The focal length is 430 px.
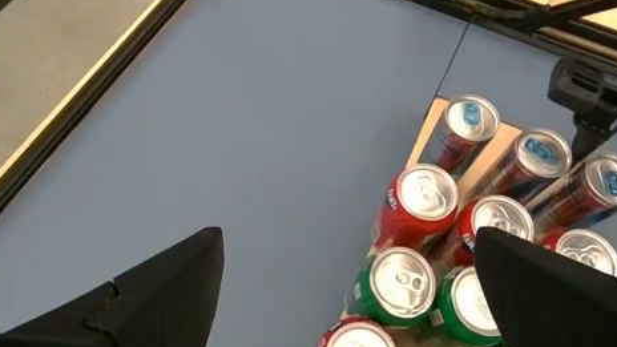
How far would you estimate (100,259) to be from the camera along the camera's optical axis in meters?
0.513

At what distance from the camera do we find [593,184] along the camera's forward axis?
376mm

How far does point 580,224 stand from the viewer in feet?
1.320

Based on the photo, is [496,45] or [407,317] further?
[496,45]

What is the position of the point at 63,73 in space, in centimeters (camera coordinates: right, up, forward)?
(-90.6, 36.8, 158.1)

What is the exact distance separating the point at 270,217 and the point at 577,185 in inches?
13.20

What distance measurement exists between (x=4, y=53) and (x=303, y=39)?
1487 mm

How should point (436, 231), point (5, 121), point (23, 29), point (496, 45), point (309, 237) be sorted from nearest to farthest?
1. point (436, 231)
2. point (309, 237)
3. point (496, 45)
4. point (5, 121)
5. point (23, 29)

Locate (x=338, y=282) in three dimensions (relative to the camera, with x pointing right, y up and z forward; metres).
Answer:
(0.035, -0.130, 0.513)

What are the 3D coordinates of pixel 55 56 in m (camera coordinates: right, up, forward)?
(-0.955, 0.441, 1.612)

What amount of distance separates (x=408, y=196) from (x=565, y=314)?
1.027ft

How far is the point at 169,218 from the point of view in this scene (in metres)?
0.540

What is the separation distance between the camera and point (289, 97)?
2.068 feet

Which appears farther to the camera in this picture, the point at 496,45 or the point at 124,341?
the point at 496,45

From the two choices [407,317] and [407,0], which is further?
[407,0]

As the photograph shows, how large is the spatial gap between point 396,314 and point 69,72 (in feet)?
5.391

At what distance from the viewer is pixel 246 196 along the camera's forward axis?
558 millimetres

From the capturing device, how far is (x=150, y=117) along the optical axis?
60.5cm

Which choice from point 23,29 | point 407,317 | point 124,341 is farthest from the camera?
point 23,29

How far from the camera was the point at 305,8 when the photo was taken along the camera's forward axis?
0.709m

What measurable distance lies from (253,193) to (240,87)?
17.2 cm

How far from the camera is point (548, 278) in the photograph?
0.078 metres

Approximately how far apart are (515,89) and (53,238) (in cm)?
67.0
